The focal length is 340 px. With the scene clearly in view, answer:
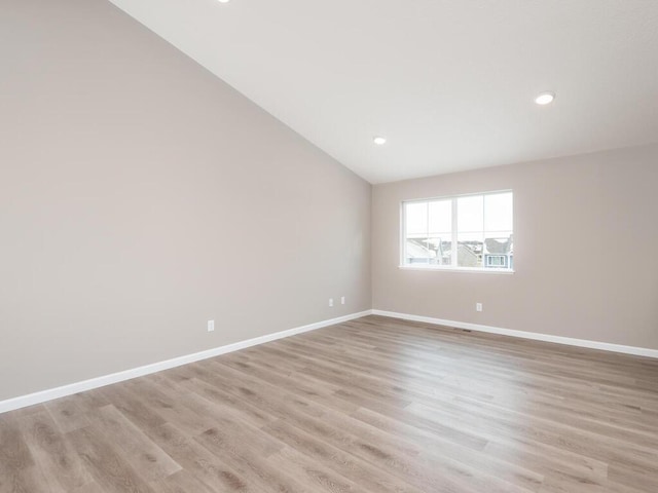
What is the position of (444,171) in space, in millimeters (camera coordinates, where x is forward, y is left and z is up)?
(5211, -1747, 1142)

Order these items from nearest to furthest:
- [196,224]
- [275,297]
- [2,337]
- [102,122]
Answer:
[2,337] < [102,122] < [196,224] < [275,297]

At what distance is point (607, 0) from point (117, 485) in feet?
13.5

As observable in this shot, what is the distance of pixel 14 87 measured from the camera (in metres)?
2.61

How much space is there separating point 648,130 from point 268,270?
176 inches

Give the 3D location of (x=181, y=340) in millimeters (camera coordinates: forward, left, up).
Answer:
(3605, 1542, -983)

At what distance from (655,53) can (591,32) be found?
579 mm

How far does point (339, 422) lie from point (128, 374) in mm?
2092

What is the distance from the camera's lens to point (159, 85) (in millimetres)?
3426

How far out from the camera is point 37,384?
2.72m

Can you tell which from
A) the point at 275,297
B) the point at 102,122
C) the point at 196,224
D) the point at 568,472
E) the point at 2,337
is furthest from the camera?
the point at 275,297

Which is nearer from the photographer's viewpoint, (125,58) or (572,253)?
(125,58)

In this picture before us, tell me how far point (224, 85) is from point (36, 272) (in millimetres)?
2651

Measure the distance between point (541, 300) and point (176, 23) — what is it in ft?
16.9

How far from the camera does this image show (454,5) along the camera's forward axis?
8.29ft

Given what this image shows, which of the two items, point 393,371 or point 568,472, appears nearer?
point 568,472

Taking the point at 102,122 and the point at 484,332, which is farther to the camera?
the point at 484,332

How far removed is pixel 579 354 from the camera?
12.7 feet

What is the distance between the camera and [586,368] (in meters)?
3.43

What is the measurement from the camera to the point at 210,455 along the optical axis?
79.0 inches

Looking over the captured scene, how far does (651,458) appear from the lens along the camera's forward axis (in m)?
1.96

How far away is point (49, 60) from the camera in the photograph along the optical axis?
2770mm

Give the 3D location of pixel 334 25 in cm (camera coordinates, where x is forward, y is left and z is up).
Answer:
(292, -5, 188)
